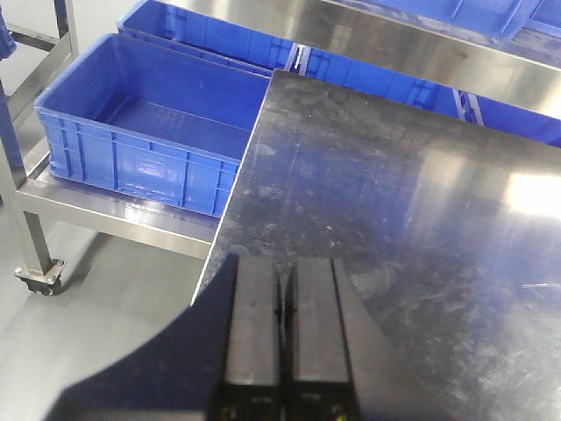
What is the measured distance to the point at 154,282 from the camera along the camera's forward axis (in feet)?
3.65

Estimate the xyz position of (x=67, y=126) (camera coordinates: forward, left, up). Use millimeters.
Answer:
(737, 344, 109)

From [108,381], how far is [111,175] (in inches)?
31.24

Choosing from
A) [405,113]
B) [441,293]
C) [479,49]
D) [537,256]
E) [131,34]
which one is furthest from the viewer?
[131,34]

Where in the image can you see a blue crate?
(149, 132)

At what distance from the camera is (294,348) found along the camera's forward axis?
0.270 feet

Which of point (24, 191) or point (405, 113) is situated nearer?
point (405, 113)

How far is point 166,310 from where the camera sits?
3.487 ft

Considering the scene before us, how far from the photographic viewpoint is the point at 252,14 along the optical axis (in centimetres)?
48.1

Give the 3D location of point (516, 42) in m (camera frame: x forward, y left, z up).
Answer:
(0.500, -0.282, 0.170)

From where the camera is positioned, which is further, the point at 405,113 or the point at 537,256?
the point at 405,113

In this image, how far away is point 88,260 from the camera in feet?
3.68

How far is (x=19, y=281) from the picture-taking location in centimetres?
104.4

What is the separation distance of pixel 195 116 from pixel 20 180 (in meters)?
0.41

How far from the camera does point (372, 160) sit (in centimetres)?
45.6

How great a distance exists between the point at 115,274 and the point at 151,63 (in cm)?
53.0

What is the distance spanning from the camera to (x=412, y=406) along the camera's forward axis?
6.5 cm

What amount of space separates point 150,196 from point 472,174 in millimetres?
573
